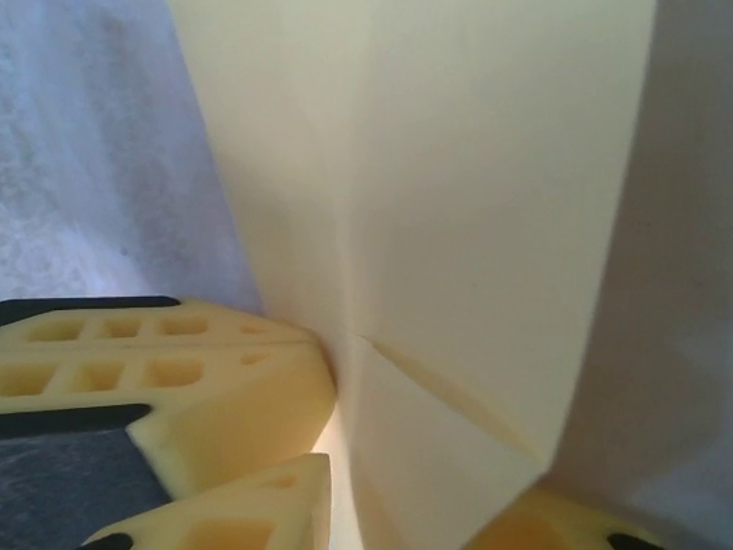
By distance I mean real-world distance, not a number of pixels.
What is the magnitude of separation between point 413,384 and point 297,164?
4.3 cm

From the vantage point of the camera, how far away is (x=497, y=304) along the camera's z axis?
0.230ft

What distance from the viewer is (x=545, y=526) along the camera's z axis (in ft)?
0.220

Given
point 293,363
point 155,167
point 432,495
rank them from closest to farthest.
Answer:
point 432,495 < point 293,363 < point 155,167

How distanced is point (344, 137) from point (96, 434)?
56 mm

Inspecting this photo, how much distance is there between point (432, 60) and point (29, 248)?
281 mm

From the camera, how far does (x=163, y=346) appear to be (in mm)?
99

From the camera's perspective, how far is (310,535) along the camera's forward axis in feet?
0.223

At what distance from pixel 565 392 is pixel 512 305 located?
0.013m

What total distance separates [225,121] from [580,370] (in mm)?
81

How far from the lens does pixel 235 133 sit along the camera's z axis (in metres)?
0.106

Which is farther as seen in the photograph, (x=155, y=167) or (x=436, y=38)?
(x=155, y=167)

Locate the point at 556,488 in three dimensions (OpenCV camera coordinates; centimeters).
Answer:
(2.8, 3.1, 7.7)

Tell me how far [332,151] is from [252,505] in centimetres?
5.4

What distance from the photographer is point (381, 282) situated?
8.6 centimetres

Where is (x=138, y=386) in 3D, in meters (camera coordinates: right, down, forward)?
(-0.037, 0.018, 0.086)

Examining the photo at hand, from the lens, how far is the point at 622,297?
0.061 metres

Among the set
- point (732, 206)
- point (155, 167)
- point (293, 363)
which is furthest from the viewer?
point (155, 167)

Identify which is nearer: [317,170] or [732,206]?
[732,206]

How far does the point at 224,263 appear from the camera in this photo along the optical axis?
12.8 centimetres

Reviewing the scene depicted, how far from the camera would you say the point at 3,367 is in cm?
8.8

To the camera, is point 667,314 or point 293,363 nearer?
point 667,314

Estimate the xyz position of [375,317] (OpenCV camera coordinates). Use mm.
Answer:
(2, 7, 90)
